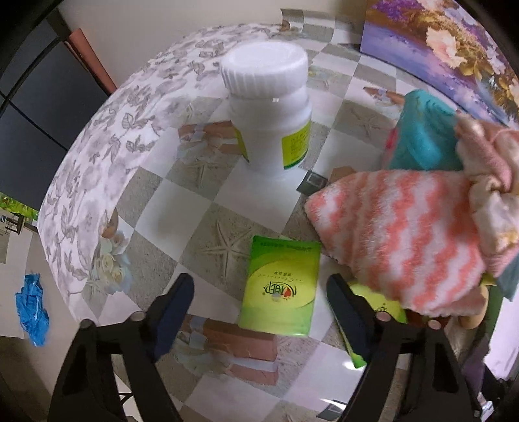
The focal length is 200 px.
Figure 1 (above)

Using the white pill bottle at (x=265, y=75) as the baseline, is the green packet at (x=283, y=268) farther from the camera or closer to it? Farther
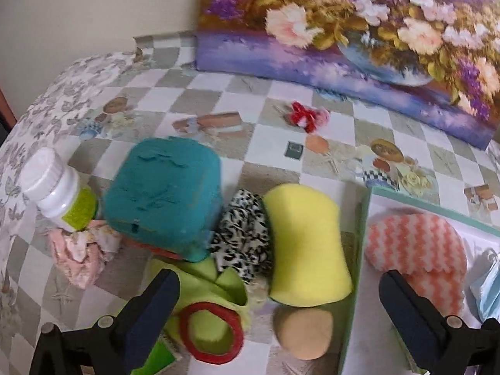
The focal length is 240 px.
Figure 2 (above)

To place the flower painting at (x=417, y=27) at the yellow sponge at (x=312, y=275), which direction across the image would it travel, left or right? Left
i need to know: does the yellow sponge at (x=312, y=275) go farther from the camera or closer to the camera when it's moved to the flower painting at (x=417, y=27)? Farther
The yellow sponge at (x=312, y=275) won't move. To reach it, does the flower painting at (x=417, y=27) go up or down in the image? Down
